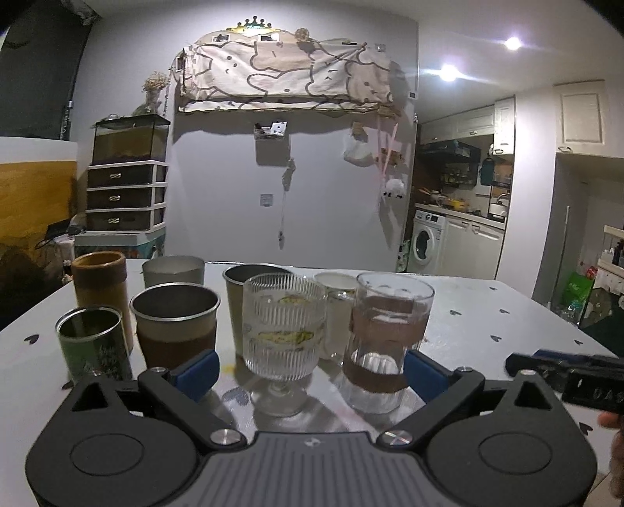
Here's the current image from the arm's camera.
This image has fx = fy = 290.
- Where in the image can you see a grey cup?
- (174, 271)
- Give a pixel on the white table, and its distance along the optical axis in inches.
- (488, 328), 18.7 inches
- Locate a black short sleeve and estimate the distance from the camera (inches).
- not visible
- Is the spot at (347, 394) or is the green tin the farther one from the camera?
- the spot at (347, 394)
